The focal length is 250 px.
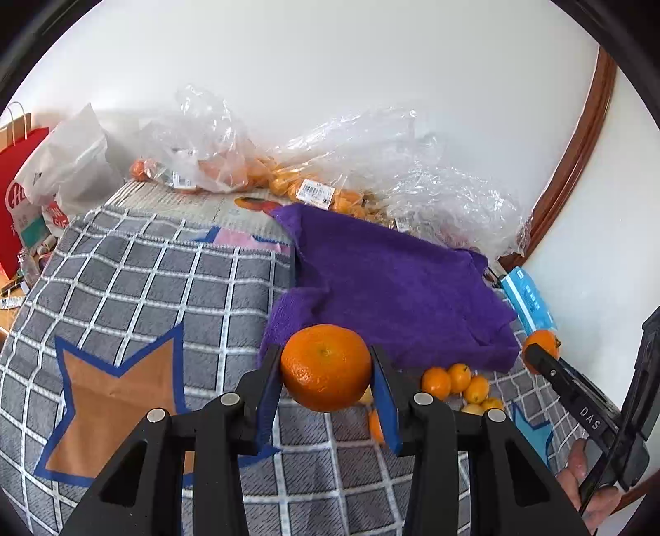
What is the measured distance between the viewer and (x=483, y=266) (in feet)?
1.391

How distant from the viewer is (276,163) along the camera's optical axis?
1.240 ft

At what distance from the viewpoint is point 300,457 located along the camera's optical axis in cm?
14.8

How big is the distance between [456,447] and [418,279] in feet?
1.066

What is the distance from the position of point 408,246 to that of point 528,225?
0.391m

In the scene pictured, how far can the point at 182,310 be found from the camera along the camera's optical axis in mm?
197

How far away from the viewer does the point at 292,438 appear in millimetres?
157

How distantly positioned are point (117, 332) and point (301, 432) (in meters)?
0.169

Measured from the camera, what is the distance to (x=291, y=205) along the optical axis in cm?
31.0

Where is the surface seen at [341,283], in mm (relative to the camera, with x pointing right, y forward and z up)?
(18, 290, 4)

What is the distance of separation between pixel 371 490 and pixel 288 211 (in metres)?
0.302

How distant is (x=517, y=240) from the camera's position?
1.579ft

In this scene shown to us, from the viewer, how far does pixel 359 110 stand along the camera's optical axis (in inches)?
14.99

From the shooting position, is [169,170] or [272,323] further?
[169,170]

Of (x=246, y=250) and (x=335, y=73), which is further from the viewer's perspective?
(x=335, y=73)

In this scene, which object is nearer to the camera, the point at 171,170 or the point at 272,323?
the point at 272,323

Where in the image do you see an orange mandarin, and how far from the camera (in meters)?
(326, 367), 0.094 meters

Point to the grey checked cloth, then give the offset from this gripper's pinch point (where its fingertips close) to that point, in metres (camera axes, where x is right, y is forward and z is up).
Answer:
(165, 288), offset (-0.150, 0.074, 0.033)

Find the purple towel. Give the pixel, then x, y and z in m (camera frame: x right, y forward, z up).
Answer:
(391, 288), at (0.084, 0.316, -0.003)

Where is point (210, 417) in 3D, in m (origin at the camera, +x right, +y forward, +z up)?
(-0.035, 0.063, -0.039)
